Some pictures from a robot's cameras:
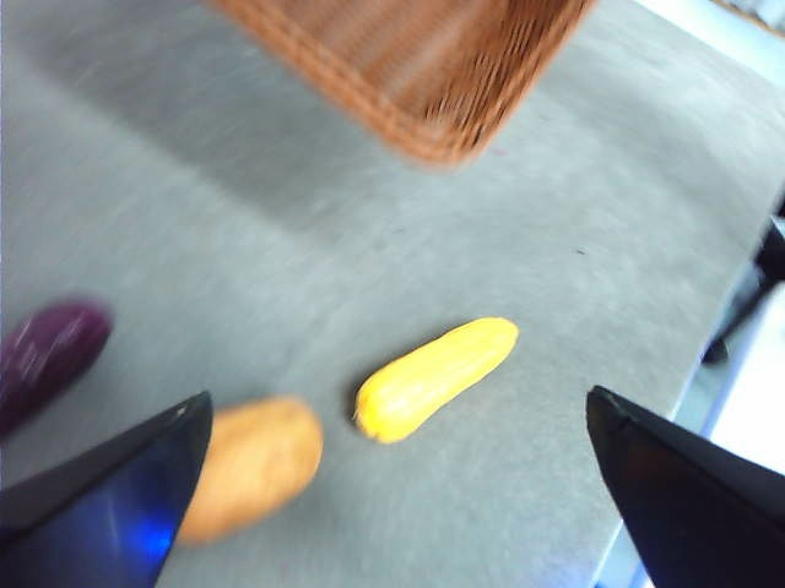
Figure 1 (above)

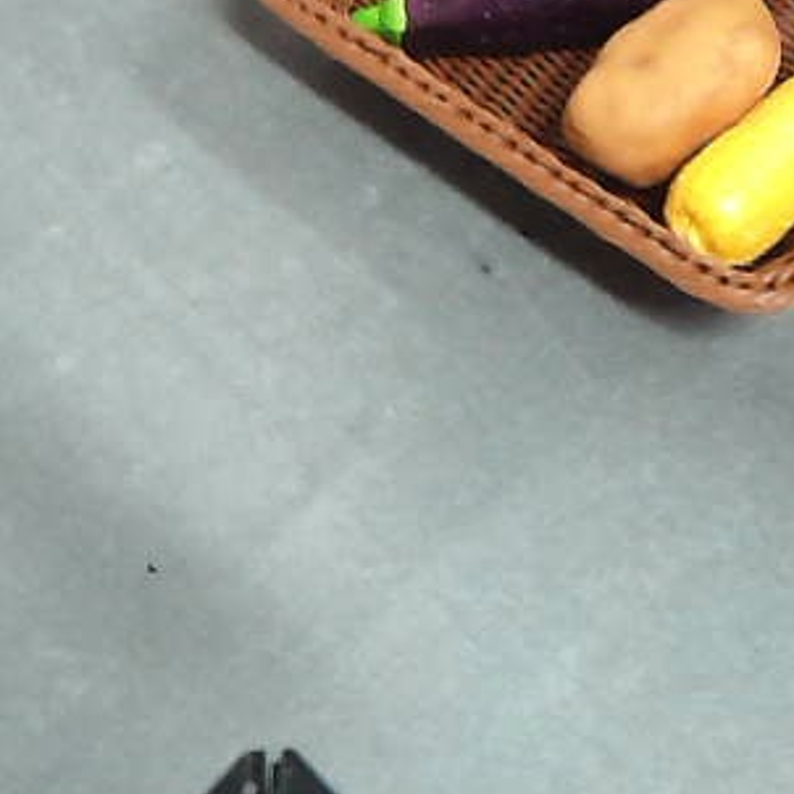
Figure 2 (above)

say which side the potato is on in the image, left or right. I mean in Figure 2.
right
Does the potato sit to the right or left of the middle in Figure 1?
left
